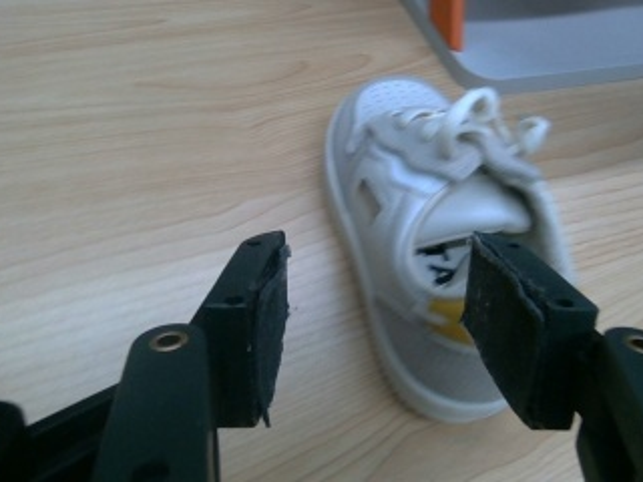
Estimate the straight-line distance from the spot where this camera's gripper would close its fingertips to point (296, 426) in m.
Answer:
0.08

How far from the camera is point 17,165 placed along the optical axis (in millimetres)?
207

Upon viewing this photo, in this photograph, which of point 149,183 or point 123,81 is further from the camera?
point 123,81

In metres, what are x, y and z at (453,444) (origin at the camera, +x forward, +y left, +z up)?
(0.159, -0.049, -0.076)

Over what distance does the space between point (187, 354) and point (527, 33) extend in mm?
331

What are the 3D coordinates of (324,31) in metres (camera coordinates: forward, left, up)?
(0.290, -0.002, 0.140)

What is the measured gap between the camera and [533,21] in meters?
0.31

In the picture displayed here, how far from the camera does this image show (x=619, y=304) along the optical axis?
0.20 metres

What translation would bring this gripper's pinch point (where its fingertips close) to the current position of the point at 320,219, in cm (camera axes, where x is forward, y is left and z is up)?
(9.5, 1.4, 1.8)

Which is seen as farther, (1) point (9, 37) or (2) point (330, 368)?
(1) point (9, 37)

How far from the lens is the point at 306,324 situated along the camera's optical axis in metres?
0.18

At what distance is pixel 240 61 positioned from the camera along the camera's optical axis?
26.4cm

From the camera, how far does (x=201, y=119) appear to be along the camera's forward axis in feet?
0.77

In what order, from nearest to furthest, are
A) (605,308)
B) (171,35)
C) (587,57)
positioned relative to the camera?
1. (605,308)
2. (171,35)
3. (587,57)

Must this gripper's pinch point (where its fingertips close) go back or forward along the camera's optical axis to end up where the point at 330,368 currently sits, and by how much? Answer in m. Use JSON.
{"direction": "forward", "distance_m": 0.057}

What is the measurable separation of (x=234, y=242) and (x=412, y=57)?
0.588 feet

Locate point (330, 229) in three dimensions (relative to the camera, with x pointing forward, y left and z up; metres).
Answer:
(0.206, -0.004, 0.005)

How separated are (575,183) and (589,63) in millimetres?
109

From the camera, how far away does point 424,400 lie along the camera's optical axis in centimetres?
15.6

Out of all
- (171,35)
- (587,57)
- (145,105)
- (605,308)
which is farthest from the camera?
(587,57)

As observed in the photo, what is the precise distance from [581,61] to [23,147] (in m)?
0.34

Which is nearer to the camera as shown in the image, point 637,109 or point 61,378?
point 61,378

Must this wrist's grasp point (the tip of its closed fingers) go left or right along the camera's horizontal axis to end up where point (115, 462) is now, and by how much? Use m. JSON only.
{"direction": "left", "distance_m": 0.036}

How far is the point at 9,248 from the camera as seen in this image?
184mm

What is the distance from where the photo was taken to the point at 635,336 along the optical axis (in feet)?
0.22

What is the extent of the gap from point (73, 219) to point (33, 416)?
0.08 m

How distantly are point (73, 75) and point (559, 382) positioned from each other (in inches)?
10.67
